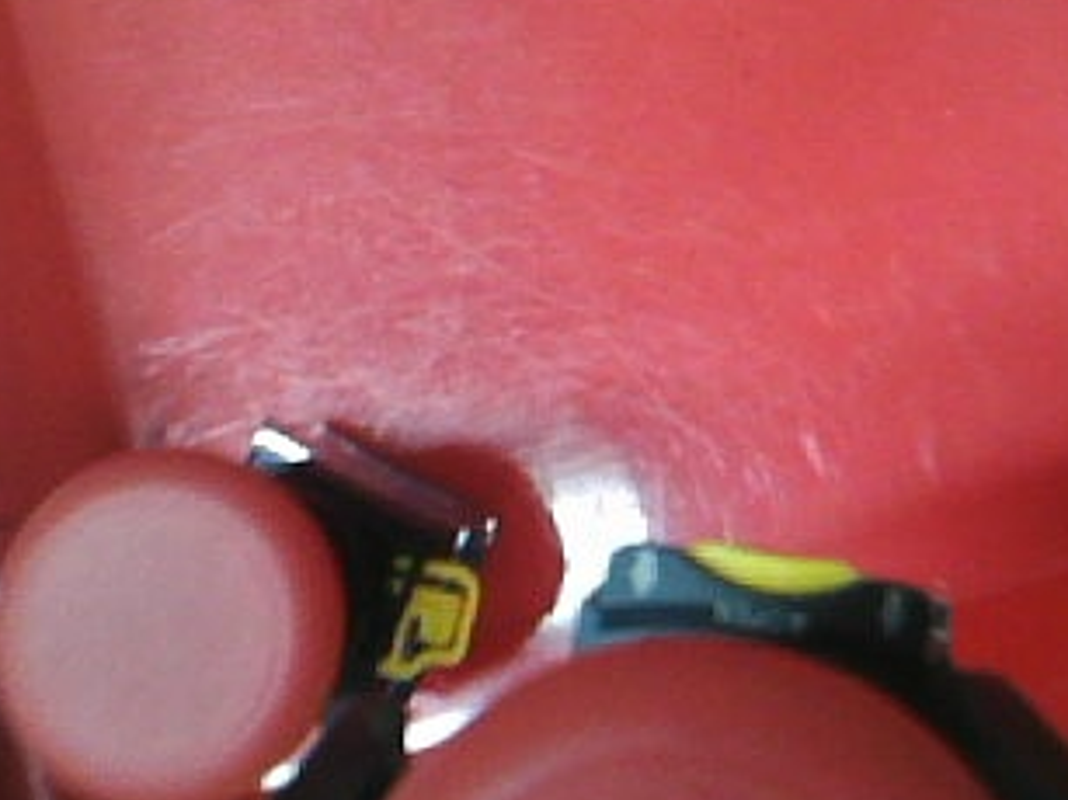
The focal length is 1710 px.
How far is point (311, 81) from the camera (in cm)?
27.0
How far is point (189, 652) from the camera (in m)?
0.182
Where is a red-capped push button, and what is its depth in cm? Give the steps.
Location: (168, 617)
Opposite edges: (1, 596), (336, 675)
Span in pixels = √((336 − 1)² + (675 − 596)²) = 344 px
Actual span ≈ 3.7 cm
Distance = focal length × actual span / span in pixels = 1710 × 3.7 / 344 = 18.4 cm
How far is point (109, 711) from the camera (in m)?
0.182
